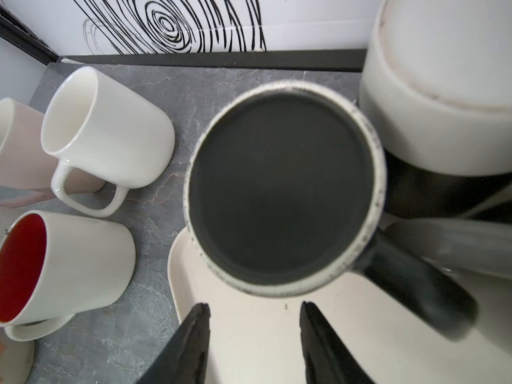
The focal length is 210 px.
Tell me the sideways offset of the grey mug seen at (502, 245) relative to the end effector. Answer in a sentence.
Relative to the jaws, the side-to-side position of the grey mug seen at (502, 245) is 7.2cm right.

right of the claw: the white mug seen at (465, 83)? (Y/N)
Y.

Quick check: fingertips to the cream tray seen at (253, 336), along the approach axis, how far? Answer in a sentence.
The remaining forward travel before the fingers are even with the cream tray seen at (253, 336) is 3.7cm.

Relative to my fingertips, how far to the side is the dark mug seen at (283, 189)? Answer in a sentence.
The left-right offset of the dark mug seen at (283, 189) with respect to the end effector is 1.2cm right.

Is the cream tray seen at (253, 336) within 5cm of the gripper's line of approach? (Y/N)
N.

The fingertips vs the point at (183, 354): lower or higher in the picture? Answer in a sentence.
In the picture, the fingertips appear higher than the point at (183, 354).

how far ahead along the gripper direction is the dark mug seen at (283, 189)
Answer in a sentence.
Looking down the gripper's axis, the fingertips are behind the dark mug seen at (283, 189) by 0.9cm.

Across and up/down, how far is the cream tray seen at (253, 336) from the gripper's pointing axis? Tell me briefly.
Move 0.1cm right and 7.7cm down.

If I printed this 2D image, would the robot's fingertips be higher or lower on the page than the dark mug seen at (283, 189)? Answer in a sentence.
In the 2D image, the robot's fingertips appear lower than the dark mug seen at (283, 189).

